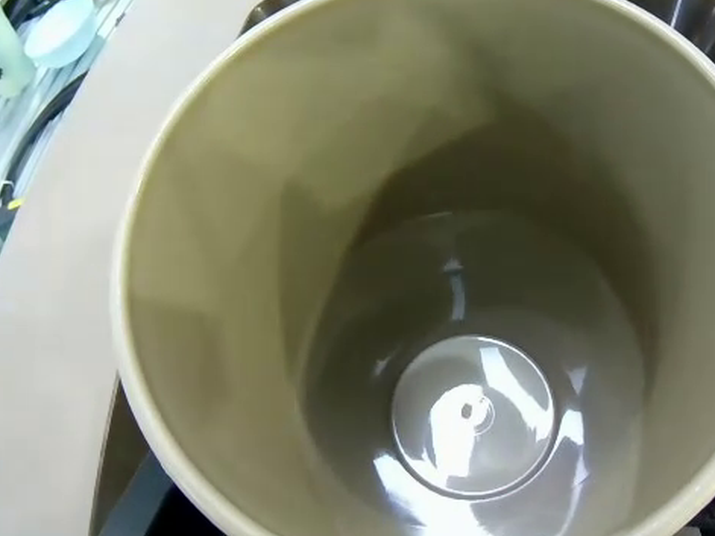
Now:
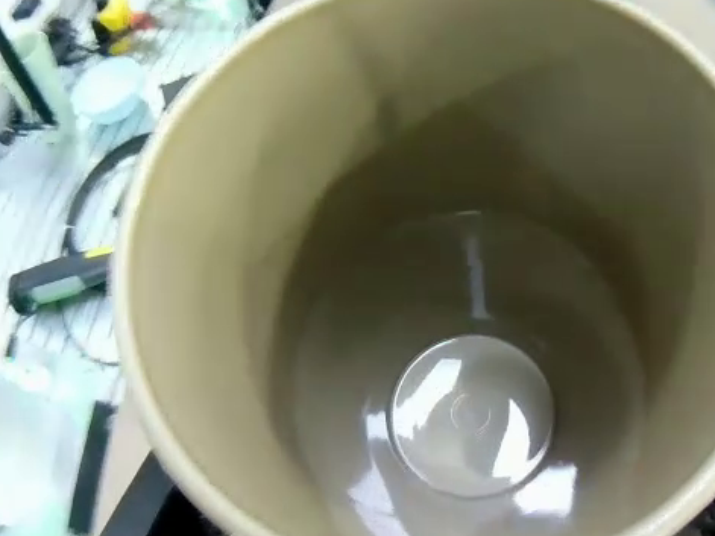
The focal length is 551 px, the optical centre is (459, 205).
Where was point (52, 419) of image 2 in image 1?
out of view
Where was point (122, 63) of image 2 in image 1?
[75, 0]
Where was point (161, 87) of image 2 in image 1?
[117, 20]
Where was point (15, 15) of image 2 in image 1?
out of view
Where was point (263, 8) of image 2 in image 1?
out of view
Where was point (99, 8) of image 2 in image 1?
out of view
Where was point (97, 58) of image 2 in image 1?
[62, 6]
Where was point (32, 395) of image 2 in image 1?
out of view
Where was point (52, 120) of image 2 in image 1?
out of view
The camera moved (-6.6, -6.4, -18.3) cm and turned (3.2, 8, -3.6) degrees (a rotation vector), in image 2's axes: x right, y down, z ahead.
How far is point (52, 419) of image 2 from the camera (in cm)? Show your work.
Match in image 1: out of view, so can't triangulate
Depth ≈ 42.7 cm
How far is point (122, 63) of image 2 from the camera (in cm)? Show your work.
Match in image 1: (75, 0)
Lens distortion: too large to triangulate
Depth ≈ 69.5 cm
